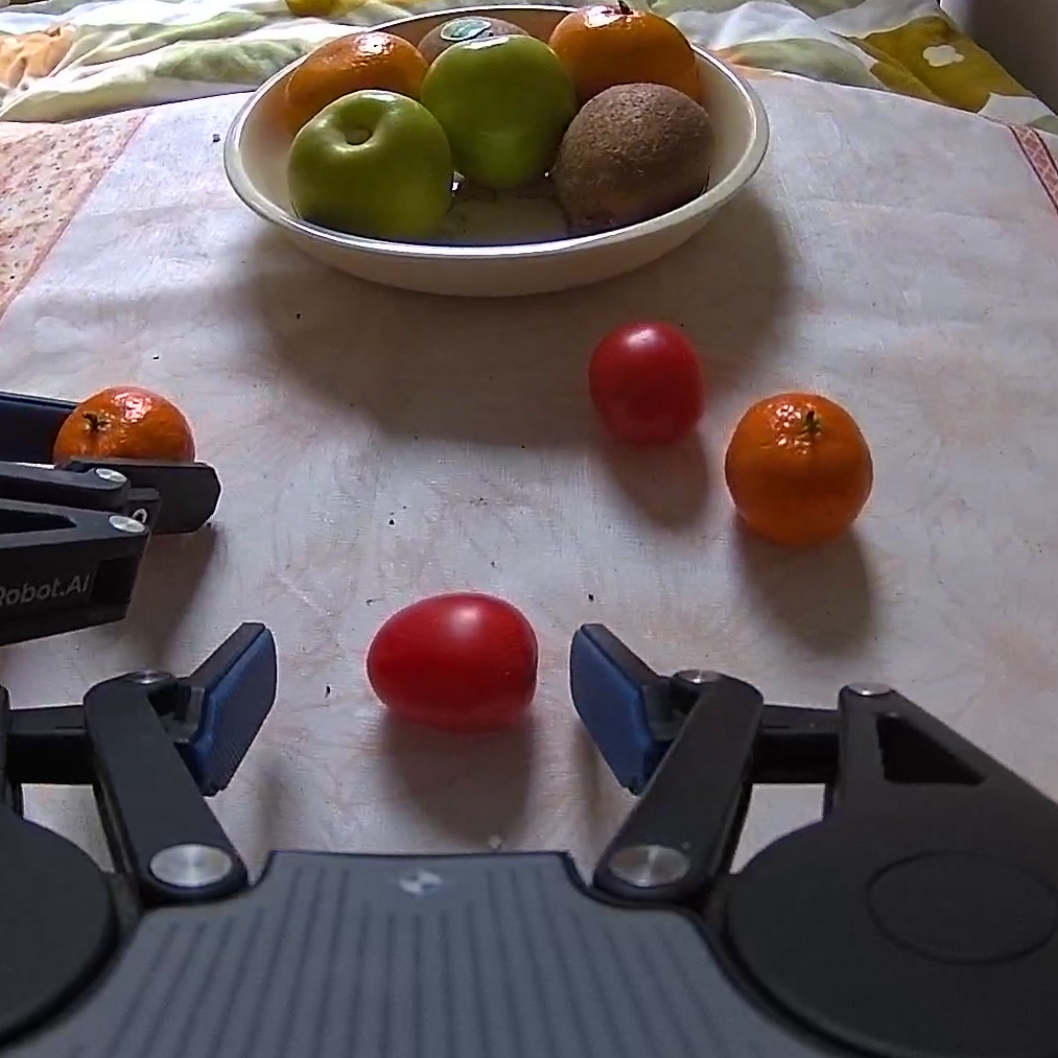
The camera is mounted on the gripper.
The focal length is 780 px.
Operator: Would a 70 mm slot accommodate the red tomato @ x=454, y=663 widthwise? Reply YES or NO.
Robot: YES.
